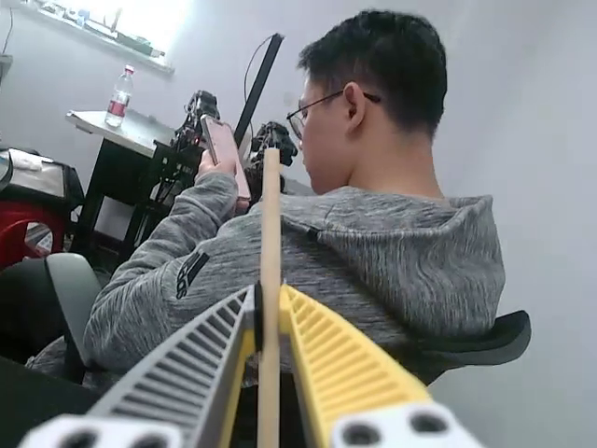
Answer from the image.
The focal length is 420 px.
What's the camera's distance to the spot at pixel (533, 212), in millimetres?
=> 1219 mm
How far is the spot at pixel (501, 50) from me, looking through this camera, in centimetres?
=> 153.9 cm
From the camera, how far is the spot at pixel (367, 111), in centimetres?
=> 53.3 cm
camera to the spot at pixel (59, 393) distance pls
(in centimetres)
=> 38.8 cm
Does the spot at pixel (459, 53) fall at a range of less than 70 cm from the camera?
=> no
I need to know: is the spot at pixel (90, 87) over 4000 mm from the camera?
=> no
